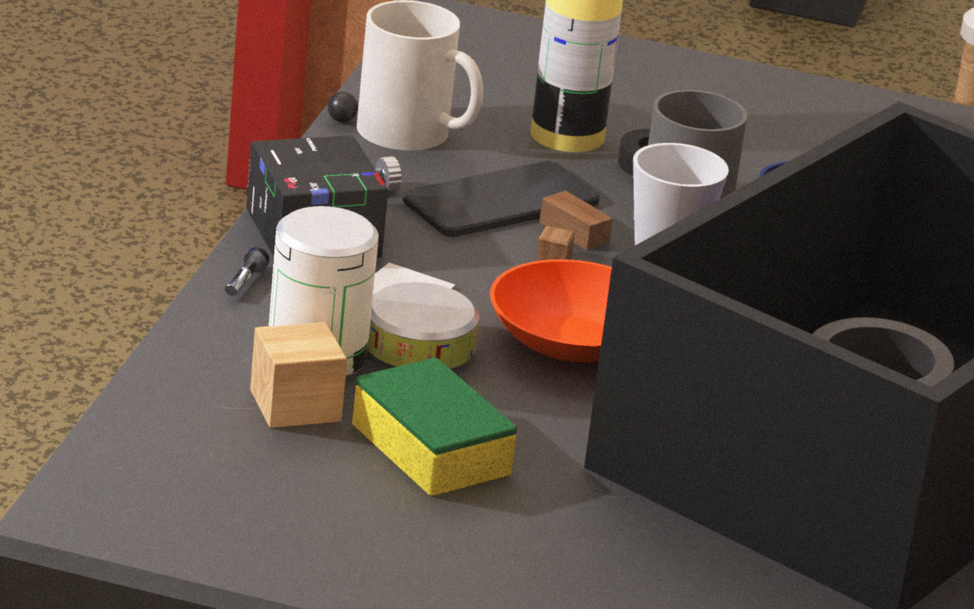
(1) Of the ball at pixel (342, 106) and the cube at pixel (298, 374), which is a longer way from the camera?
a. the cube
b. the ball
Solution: b
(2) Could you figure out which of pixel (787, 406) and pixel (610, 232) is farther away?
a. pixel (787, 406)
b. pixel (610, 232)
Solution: b
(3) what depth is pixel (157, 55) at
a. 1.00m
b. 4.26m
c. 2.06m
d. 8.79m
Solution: b
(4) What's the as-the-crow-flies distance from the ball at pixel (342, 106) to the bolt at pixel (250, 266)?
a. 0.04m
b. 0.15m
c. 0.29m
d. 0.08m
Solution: c
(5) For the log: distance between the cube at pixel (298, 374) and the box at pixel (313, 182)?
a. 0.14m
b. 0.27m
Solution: b
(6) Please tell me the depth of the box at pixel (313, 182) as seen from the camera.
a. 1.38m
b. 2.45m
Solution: b
